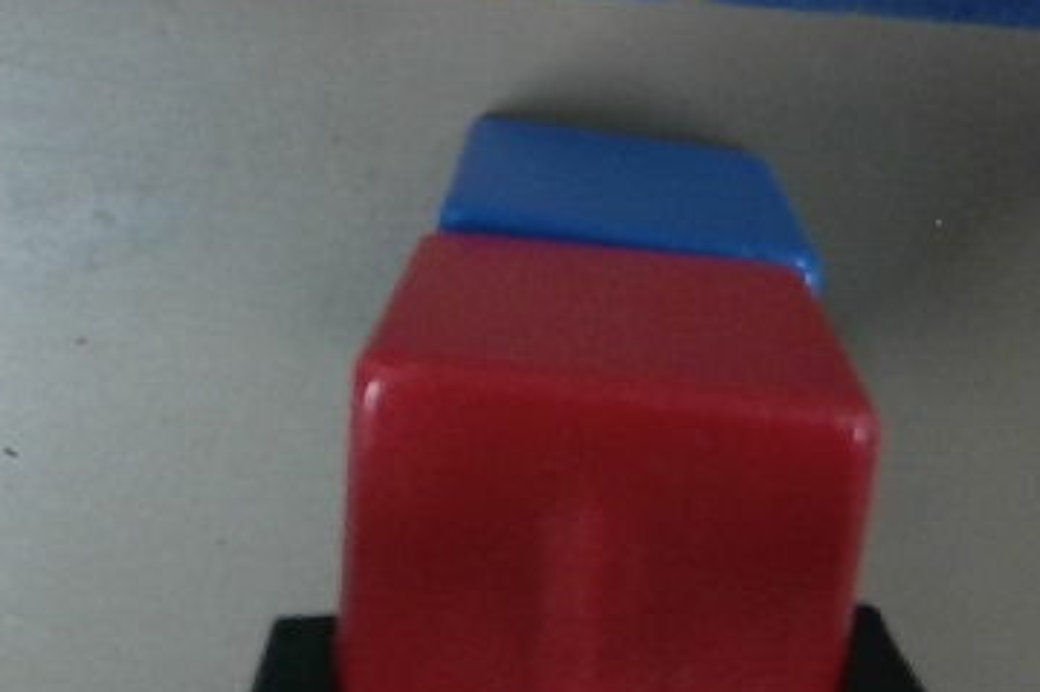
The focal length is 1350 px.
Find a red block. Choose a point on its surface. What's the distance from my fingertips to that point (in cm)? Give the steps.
Where the fingertips would meet: at (568, 681), depth ≈ 16.0 cm
Red block: at (609, 545), depth ≈ 12.9 cm
Ahead = object depth - fingertip depth = 12.9 - 16.0 = -3.1 cm
Right of the fingertips ≈ 0.2 cm
Down from the fingertips ≈ -2.4 cm
Distance = √(ahead² + right² + down²) = √((-3.1)² + 0.2² + (-2.4)²) = 3.9 cm
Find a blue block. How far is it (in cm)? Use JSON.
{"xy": [627, 189], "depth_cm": 18.9}
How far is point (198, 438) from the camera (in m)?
0.240
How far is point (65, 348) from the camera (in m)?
0.237
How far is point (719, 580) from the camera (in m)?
0.129
